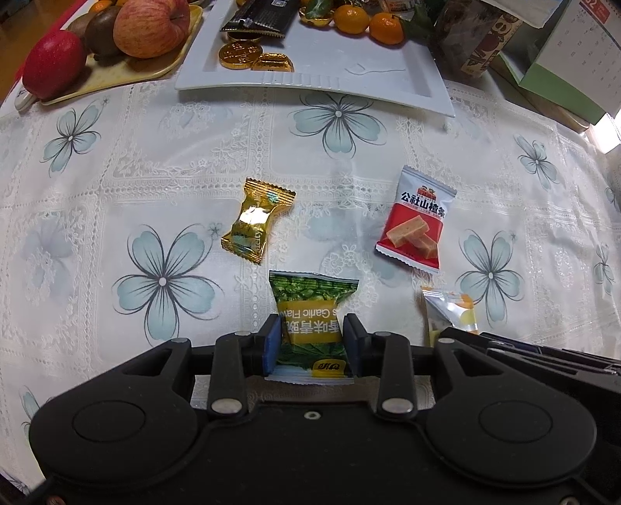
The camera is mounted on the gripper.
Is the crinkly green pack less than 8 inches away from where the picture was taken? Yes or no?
yes
